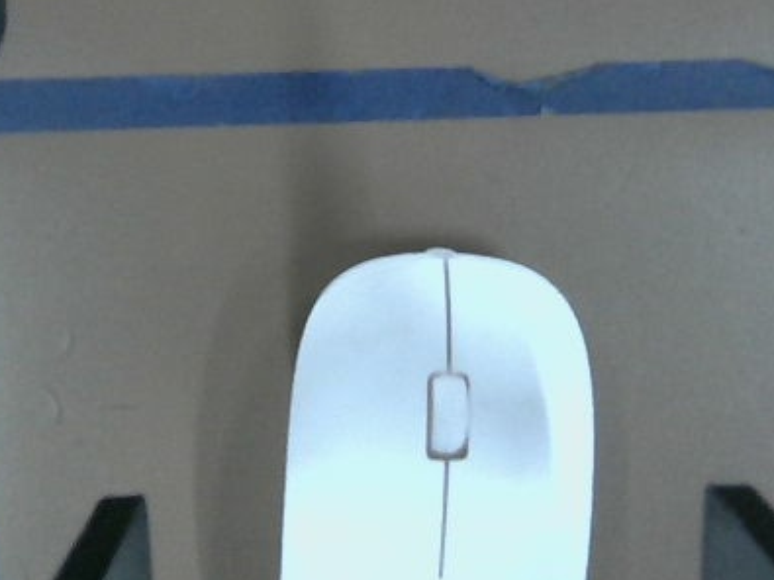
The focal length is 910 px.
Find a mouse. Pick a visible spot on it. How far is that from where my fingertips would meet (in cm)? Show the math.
Where the fingertips would meet: pixel (419, 510), depth ≈ 16.0 cm
Mouse: pixel (437, 477), depth ≈ 16.4 cm
Forward = object depth - fingertip depth = 16.4 - 16.0 = 0.4 cm
Right of the fingertips ≈ 0.4 cm
Down from the fingertips ≈ -0.5 cm
Total distance = sqrt(forward^2 + right^2 + down^2) = sqrt(0.4^2 + 0.4^2 + (-0.5)^2) = 0.8 cm
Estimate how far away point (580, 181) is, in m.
0.178
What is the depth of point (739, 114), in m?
0.177
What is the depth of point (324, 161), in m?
0.173
